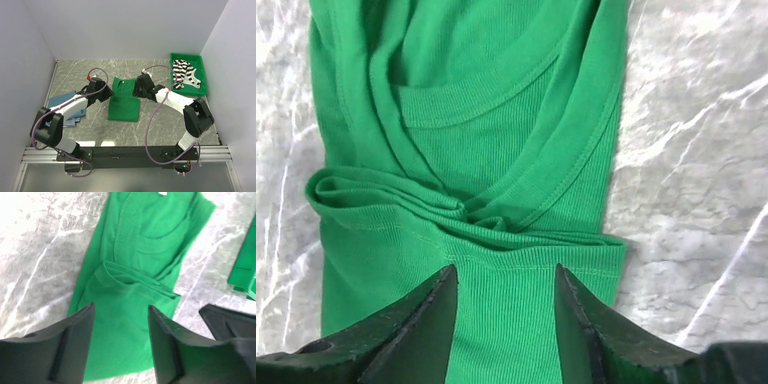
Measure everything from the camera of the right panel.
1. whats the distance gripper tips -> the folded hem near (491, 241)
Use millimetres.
The folded hem near (491, 241) is 64 millimetres away.
